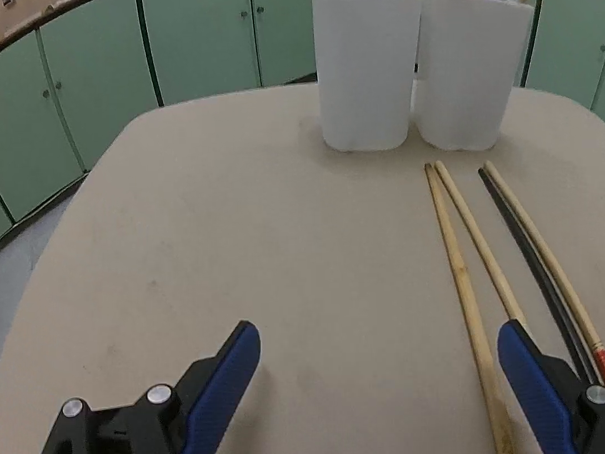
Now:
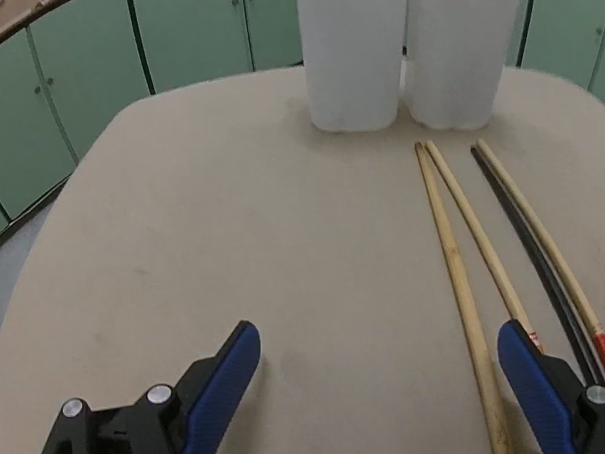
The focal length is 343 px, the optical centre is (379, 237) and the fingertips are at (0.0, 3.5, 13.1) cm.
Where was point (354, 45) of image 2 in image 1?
[368, 67]
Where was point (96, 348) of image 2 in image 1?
[104, 356]
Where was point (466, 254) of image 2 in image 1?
[473, 270]
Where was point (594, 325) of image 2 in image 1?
[595, 341]
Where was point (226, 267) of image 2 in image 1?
[235, 276]
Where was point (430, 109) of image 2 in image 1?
[439, 131]
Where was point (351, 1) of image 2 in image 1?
[367, 24]
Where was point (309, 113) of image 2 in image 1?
[321, 132]
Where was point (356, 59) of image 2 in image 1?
[370, 81]
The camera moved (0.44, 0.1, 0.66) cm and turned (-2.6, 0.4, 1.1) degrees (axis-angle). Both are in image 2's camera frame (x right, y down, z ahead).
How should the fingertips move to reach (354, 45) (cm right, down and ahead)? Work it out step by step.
Match in image 1: (368, 67)
Lens distortion: too large to triangulate
Estimated depth ≈ 19.0 cm
Right of the camera ≈ -1.6 cm
Down from the camera ≈ -12.0 cm
Offset = (right, down, depth) - fingertips = (-1.6, -12.0, 19.0) - (0.0, 3.5, 13.1) = (-1.6, -15.5, 5.9) cm
Is that point where the fingertips would close? no
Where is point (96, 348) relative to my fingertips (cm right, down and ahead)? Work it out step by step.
Match in image 1: (104, 356)
Lens distortion: too large to triangulate
Estimated depth ≈ 11.8 cm
Right of the camera ≈ -13.9 cm
Down from the camera ≈ 5.5 cm
Offset = (right, down, depth) - fingertips = (-13.9, 5.5, 11.8) - (0.0, 3.5, 13.1) = (-13.9, 2.0, -1.3) cm
Is that point where the fingertips would close? no
